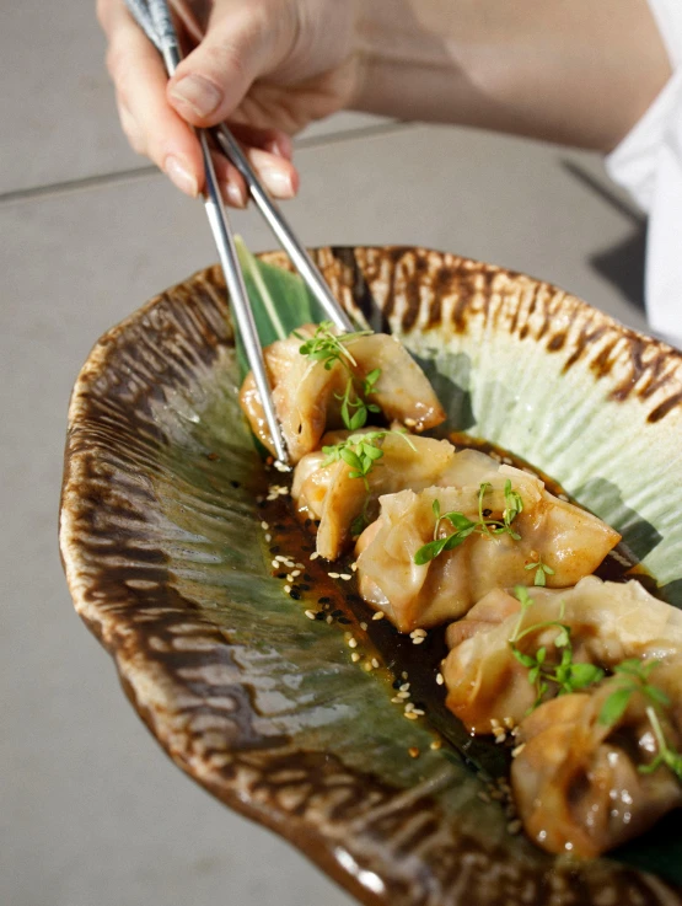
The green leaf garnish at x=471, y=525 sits 16 inches from the camera.
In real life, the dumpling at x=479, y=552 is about 3 inches long.
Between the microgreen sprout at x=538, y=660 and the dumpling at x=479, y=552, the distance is 2 inches.
